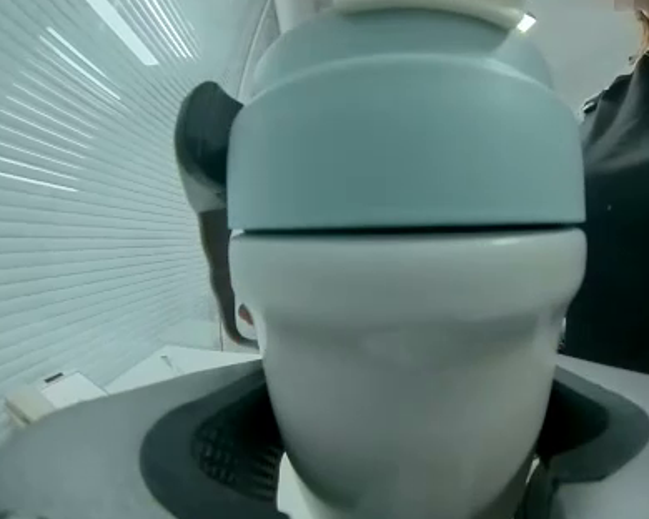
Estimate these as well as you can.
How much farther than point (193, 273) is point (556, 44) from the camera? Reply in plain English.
by 0.416 m
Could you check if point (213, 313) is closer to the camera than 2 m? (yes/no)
Yes
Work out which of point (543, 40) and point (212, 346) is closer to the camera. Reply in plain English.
point (212, 346)
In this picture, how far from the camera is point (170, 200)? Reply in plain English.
Point (170, 200) sits about 0.743 m away.
